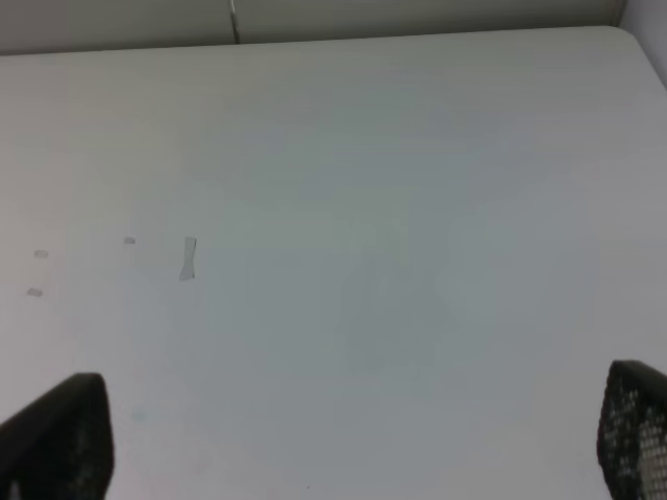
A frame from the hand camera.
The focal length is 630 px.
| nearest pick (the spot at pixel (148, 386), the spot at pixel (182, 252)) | the spot at pixel (148, 386) |
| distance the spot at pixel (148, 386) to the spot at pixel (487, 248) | 0.261 m |
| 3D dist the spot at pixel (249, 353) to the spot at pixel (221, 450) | 0.067 m |
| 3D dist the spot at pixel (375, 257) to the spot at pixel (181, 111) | 0.249 m |
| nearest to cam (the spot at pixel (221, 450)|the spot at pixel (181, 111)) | the spot at pixel (221, 450) |
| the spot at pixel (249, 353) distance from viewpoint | 0.428 m |
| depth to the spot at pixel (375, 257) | 0.477 m |
